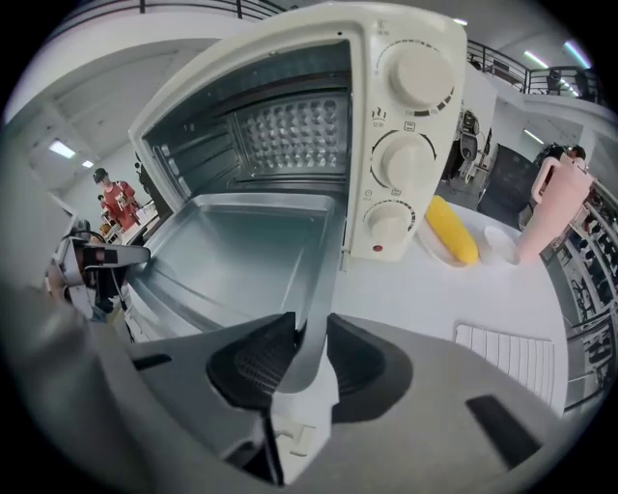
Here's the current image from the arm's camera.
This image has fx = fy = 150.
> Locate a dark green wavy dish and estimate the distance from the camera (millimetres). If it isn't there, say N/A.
N/A
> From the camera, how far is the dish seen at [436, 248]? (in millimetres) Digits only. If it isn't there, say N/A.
211
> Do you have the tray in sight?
yep
